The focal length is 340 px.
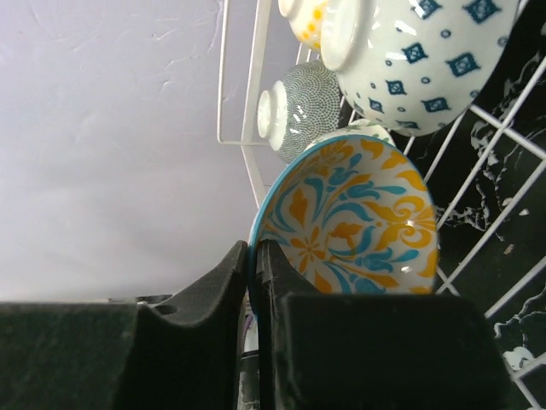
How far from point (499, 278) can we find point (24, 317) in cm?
23.3

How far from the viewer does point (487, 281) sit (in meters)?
0.208

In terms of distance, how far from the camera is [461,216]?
0.225m

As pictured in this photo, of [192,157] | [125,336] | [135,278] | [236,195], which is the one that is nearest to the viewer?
[125,336]

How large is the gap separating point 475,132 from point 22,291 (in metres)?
0.809

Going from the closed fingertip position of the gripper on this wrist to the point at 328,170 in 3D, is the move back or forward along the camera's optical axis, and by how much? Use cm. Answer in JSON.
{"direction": "forward", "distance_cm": 2.5}

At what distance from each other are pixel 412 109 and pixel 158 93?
0.376 m

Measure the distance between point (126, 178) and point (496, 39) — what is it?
509 millimetres

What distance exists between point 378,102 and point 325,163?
0.142ft

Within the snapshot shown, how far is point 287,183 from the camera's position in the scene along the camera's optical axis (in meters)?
0.159

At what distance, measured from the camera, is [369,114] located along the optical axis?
18.9 centimetres

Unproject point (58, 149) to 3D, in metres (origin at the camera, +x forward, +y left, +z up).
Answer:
(0.473, 0.306, 0.083)

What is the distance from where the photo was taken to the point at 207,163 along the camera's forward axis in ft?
1.775

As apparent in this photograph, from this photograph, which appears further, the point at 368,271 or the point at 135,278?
the point at 135,278

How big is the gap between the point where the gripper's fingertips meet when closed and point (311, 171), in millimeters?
49

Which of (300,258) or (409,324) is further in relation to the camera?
(300,258)

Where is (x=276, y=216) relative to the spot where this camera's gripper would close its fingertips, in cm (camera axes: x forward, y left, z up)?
(2.2, -1.0, 1.2)

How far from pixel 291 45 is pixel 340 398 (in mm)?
468

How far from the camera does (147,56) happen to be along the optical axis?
0.414m

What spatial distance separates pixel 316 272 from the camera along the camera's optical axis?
191 mm

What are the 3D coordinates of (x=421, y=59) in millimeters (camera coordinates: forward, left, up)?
(146, -65, 65)

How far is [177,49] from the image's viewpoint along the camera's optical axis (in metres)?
0.416

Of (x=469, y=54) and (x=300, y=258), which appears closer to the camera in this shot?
(x=469, y=54)

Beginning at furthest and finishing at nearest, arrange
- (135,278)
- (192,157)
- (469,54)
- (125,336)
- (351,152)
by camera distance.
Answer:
(135,278) → (192,157) → (351,152) → (469,54) → (125,336)

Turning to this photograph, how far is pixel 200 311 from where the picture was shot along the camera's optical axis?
2.73 inches

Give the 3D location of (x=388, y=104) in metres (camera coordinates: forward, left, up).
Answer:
(0.170, -0.058, 0.053)

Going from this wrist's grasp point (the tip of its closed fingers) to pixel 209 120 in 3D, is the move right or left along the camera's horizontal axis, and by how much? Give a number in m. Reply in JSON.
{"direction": "left", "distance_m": 0.086}
